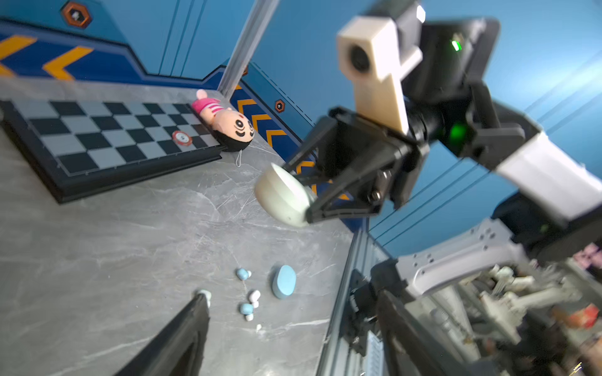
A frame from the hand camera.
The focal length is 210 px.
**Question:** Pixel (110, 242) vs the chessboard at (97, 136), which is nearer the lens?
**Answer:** pixel (110, 242)

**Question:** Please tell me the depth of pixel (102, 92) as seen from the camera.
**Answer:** around 46.2 centimetres

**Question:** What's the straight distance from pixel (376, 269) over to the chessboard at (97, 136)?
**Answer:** around 58.1 centimetres

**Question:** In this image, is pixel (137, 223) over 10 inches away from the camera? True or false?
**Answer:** true

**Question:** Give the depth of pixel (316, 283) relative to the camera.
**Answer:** around 49.0 centimetres

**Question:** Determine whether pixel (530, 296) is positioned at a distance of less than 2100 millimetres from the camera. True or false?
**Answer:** true

